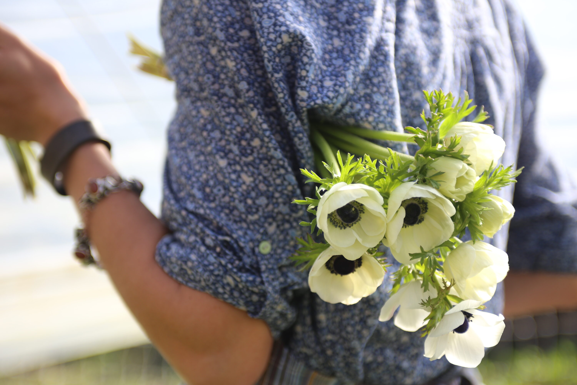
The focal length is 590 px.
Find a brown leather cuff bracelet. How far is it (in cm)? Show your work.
Location: (66, 150)
Edges: (45, 177), (89, 121)
Size in the image = sqrt((89 - 45)^2 + (177 - 121)^2) = 71 px
Real size: about 7.7 cm
Depth = focal length * real size / size in the image = 590 * 7.7 / 71 = 64.0 cm
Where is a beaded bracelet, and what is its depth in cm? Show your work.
Location: (89, 204)
Edges: (75, 256), (115, 175)
Size in the image = sqrt((115 - 75)^2 + (256 - 175)^2) = 90 px
Real size: about 9.2 cm
Depth = focal length * real size / size in the image = 590 * 9.2 / 90 = 60.3 cm
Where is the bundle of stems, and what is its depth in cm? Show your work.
Location: (352, 144)
Edges: (313, 145), (414, 141)
Size in the image = sqrt((414 - 313)^2 + (145 - 141)^2) = 101 px
Real size: about 8.9 cm
Depth = focal length * real size / size in the image = 590 * 8.9 / 101 = 52.0 cm
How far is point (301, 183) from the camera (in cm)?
55.9
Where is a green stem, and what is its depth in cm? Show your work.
Location: (364, 144)
Edges: (319, 128), (413, 159)
Size in the image = sqrt((413 - 319)^2 + (159 - 128)^2) = 99 px
Real size: about 8.3 cm
Depth = focal length * real size / size in the image = 590 * 8.3 / 99 = 49.5 cm
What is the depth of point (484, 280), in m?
0.412
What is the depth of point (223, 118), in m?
0.536
